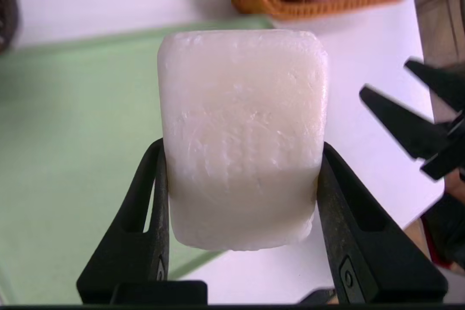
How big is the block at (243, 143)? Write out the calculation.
Actual size: about 8.2 cm
Edges: (242, 30), (245, 250)
Size in the image = sqrt((245 - 242)^2 + (250 - 30)^2) = 220 px
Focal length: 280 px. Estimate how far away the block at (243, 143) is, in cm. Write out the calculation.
Distance = focal length * actual size / size in the image = 280 * 8.2 / 220 = 10.4 cm
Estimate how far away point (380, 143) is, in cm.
51.0
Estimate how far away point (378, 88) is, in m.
0.508
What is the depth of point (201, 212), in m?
0.105
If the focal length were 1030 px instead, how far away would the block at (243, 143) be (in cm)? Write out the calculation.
Distance = focal length * actual size / size in the image = 1030 * 8.2 / 220 = 38.4 cm
